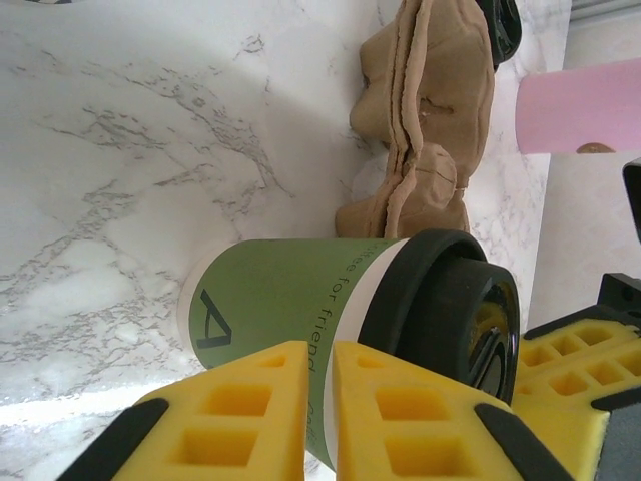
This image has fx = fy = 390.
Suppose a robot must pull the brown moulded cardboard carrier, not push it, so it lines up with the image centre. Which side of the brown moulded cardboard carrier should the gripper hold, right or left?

Left

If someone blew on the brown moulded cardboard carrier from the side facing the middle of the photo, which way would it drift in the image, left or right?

Right

